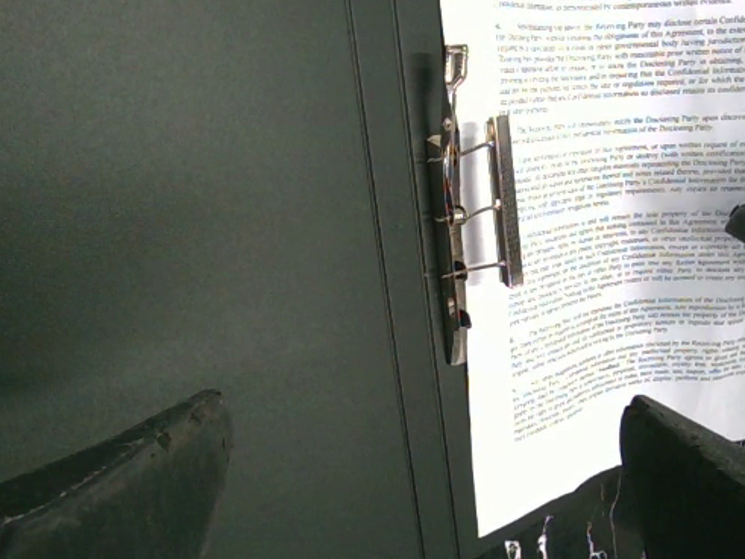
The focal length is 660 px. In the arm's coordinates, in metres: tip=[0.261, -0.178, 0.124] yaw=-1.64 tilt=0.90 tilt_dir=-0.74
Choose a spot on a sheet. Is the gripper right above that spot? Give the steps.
Sheet: pixel (666, 69)
Going straight down, the gripper lands at: (240, 325)
Error right in the picture ≈ 0.236 m
Error up in the picture ≈ 0.109 m
Picture right, in the arm's axes = (cos(yaw), sin(yaw)) = (cos(-1.64), sin(-1.64)) = (-0.069, -0.998)
Picture up, in the arm's axes = (-sin(yaw), cos(yaw)) = (0.998, -0.069)
Move = error right × picture right + error up × picture up = 0.236 × (-0.069, -0.998) + 0.109 × (0.998, -0.069) = (0.092, -0.243) m
Goal = tip + move = (0.261, -0.178) + (0.092, -0.243) = (0.353, -0.421) m
Distance to move = √(0.092² + (-0.243)²) = 0.260 m
Lined up (within 0.02 m)? 0.260 ≥ 0.02, so no
